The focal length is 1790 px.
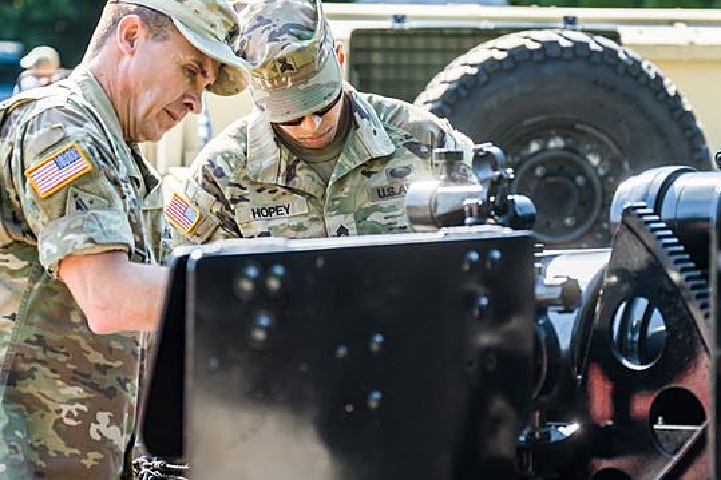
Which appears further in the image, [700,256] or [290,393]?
[700,256]

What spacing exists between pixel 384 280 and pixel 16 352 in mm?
960

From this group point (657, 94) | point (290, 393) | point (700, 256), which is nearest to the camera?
point (290, 393)

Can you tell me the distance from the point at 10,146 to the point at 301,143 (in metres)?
1.48

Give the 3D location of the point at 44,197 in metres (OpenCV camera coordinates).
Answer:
(-0.49, -0.07, 2.80)

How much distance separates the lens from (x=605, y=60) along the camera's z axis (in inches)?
296

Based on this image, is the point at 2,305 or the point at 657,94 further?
the point at 657,94

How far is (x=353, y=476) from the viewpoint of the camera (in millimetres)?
2159

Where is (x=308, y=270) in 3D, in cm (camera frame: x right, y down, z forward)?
(-6, 4, 212)

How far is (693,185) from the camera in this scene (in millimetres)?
2678

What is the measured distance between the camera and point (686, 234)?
2.67 meters

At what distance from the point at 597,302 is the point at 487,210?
433mm

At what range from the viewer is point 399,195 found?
427 centimetres

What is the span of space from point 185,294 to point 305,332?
16 cm

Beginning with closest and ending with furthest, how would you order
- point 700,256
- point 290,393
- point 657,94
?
1. point 290,393
2. point 700,256
3. point 657,94

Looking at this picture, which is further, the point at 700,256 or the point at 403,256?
the point at 700,256

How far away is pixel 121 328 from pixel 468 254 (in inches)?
29.1

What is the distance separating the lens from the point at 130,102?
9.95ft

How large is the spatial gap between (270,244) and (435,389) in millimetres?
288

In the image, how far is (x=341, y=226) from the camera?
4.22 m

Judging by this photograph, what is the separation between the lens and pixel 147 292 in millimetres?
2715

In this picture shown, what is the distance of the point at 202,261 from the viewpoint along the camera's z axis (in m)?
2.04

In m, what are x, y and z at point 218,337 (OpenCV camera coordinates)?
(-0.16, 0.11, 2.05)
